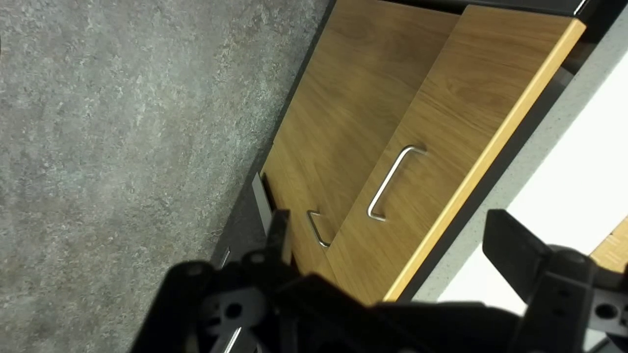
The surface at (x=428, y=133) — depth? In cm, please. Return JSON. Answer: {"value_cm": 43.7}
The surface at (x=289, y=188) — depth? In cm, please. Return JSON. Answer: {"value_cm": 84.6}
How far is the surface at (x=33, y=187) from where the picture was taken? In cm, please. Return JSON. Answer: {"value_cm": 104.1}
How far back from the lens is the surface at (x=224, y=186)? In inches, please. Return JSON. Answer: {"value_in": 48.0}
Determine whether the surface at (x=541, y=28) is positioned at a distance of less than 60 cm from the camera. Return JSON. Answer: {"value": true}
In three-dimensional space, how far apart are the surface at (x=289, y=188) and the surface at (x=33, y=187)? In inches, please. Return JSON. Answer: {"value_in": 30.7}
